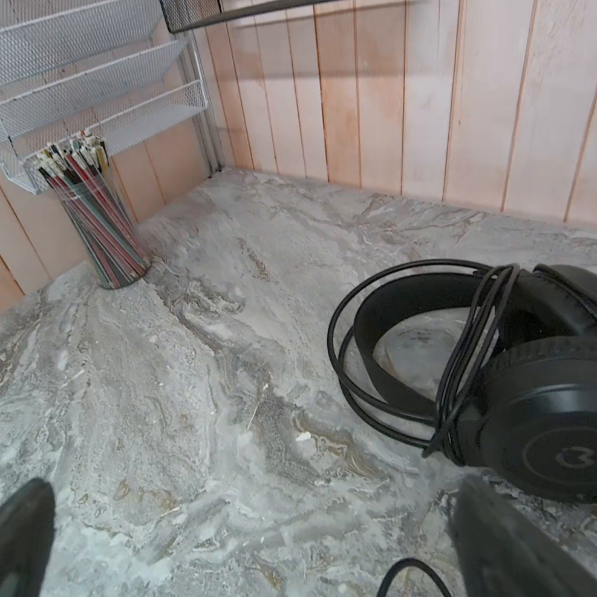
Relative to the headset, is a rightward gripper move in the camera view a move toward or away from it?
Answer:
toward
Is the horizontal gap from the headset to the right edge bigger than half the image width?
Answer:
no
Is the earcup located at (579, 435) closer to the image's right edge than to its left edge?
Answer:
yes
